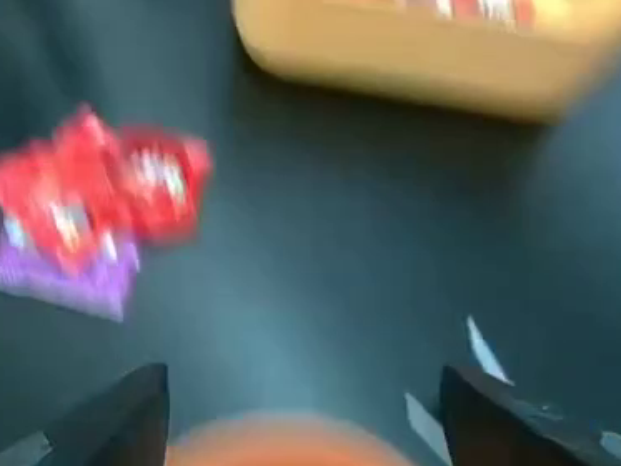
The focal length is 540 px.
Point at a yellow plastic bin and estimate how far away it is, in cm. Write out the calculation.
Location: (363, 42)
Edge pixels: (252, 57), (620, 57)
Apparent size = 620 - 252 = 368 px
Actual size ≈ 22.1 cm
Depth = focal length × actual size / apparent size = 540 × 22.1 / 368 = 32.4 cm
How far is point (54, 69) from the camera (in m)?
0.363
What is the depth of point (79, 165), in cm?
31.9
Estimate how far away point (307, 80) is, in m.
0.367
